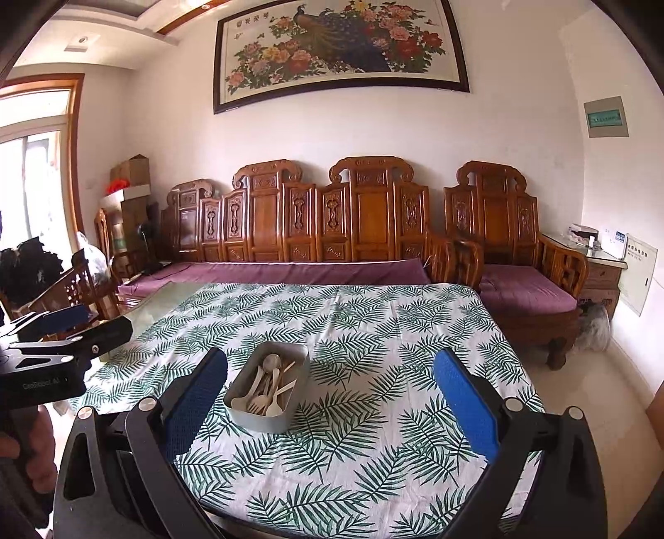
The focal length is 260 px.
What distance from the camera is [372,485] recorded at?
28.5cm

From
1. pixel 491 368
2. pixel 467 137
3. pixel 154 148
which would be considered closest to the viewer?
pixel 491 368

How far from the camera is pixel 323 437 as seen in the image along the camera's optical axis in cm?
38.0

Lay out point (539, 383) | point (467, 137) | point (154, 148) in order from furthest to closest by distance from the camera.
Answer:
point (154, 148) → point (467, 137) → point (539, 383)

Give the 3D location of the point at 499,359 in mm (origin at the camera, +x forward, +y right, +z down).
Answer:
(503, 410, 193)

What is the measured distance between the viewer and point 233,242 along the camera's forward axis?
1735mm

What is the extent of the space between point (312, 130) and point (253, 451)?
1.705 meters

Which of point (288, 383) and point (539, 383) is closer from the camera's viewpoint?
point (288, 383)

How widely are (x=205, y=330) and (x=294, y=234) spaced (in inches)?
41.06

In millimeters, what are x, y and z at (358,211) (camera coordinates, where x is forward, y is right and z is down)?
(1536, 173, -422)

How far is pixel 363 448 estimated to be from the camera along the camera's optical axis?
35.4cm

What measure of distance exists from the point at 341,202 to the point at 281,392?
130.1cm

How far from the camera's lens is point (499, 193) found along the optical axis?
131.3 centimetres

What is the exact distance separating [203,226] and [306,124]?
107.6 cm

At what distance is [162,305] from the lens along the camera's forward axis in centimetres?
87.4

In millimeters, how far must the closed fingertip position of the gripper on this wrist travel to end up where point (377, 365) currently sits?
461

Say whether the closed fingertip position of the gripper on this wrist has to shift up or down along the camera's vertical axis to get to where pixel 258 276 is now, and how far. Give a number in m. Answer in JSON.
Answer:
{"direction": "up", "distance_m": 0.058}

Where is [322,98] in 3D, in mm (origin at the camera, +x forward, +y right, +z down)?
(1383, -54, -1202)

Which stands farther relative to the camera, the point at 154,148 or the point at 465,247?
the point at 154,148

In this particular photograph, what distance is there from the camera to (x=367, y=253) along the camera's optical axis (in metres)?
1.566

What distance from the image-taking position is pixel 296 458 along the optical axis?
0.340 meters

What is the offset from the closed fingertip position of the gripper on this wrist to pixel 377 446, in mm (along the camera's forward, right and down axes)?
(226, 78, 240)

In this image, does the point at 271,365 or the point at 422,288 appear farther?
the point at 422,288

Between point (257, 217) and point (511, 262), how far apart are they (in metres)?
1.737

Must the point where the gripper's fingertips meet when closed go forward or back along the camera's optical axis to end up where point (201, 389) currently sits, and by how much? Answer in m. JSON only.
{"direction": "back", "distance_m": 0.040}

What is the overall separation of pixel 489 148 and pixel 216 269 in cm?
200.1

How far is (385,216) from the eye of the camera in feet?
4.942
